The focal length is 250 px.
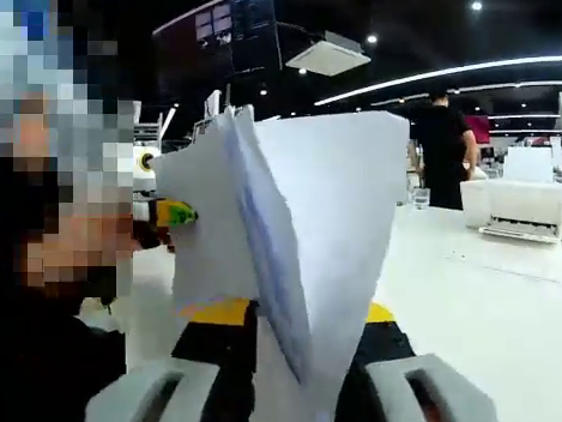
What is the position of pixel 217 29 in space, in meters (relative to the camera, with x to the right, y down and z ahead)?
(-0.241, -0.649, 0.721)

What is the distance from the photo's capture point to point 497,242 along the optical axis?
1.522 feet

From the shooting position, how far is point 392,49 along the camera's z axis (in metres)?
2.971

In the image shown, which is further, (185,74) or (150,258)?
(185,74)

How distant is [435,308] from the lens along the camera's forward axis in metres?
0.281

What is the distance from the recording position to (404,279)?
38.3 cm

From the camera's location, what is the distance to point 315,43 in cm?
261.0

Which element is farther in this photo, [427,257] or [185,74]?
[185,74]

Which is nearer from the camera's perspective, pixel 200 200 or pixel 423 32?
pixel 200 200

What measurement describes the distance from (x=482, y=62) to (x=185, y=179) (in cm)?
444.6

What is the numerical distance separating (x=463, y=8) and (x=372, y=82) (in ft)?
8.544

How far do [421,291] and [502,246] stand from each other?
0.341 metres

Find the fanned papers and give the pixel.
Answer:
(291, 230)

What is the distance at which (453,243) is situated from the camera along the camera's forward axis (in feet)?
1.694

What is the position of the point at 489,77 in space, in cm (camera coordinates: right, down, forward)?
(390.6, -239.3, 299.2)

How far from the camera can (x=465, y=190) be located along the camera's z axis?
618mm

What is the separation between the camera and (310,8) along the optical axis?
7.425ft

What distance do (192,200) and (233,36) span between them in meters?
0.754
